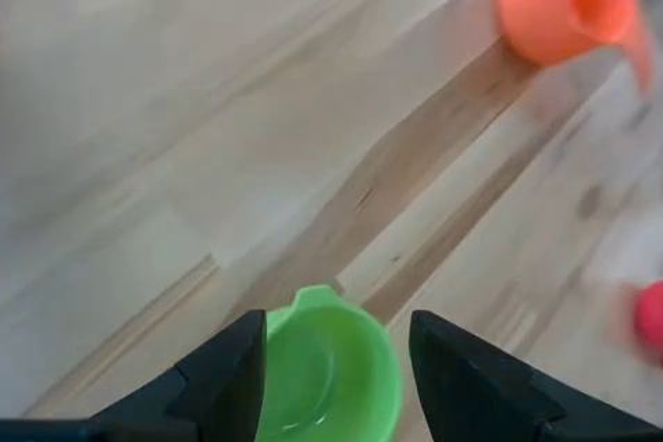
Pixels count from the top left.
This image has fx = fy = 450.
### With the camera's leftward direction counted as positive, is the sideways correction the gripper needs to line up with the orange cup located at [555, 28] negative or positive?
negative

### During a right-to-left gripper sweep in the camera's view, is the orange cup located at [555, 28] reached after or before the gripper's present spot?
before

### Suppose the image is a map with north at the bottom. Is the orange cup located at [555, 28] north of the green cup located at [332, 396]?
no

